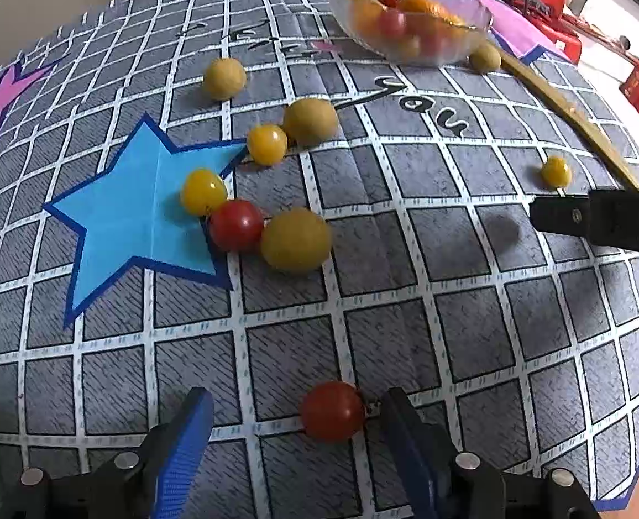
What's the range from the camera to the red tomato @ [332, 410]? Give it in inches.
4.0 inches from the camera.
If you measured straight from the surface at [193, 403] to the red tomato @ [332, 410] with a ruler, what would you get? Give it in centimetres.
Best guess: 4.5 centimetres.
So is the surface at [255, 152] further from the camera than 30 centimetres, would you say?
no
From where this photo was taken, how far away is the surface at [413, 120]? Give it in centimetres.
18.7 centimetres or so.
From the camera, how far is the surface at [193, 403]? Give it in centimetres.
I'd estimate 9.5 centimetres.
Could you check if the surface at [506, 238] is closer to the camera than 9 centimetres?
no
